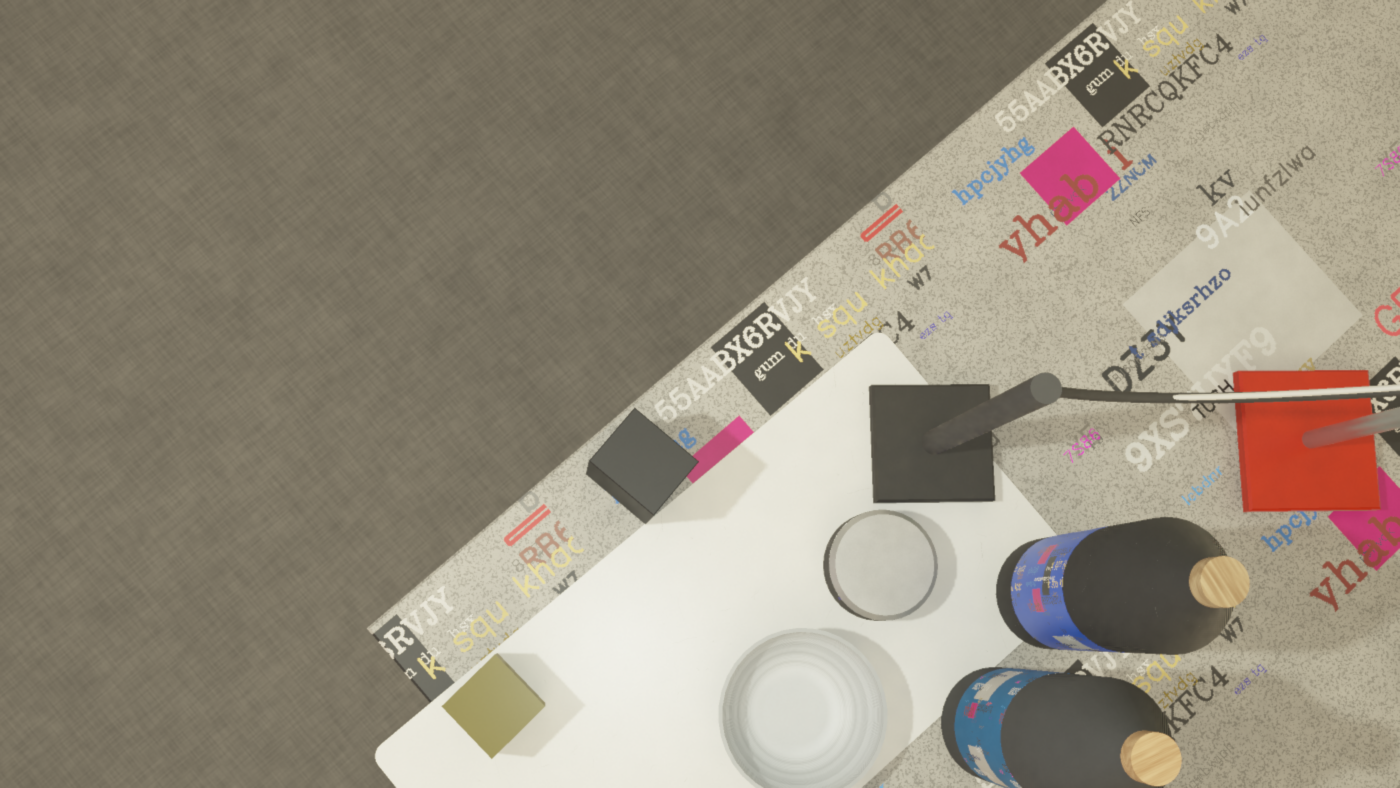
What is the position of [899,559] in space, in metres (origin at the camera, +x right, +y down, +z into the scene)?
(0.153, 0.127, 1.128)

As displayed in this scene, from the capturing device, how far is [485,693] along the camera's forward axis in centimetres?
106.5

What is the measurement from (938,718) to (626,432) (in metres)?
0.340

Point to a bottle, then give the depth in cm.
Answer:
(1122,589), 92.6 cm

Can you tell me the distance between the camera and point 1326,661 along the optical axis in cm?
118.7

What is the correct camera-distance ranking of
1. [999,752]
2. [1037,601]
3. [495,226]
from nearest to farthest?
1. [999,752]
2. [1037,601]
3. [495,226]

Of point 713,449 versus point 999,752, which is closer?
point 999,752

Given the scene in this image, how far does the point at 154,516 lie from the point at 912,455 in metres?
1.015

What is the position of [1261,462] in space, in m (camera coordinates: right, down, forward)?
(0.454, 0.055, 1.190)

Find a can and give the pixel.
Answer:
[880,565]

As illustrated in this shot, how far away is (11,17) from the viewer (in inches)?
72.11

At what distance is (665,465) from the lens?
1.061m

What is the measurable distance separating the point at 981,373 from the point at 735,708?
33.5 centimetres

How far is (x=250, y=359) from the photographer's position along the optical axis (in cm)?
179.5

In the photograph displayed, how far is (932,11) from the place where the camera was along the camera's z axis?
6.413 feet

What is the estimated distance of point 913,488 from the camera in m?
1.158

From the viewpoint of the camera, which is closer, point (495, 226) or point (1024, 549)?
point (1024, 549)

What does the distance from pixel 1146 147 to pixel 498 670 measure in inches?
26.98

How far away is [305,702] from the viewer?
5.706 feet
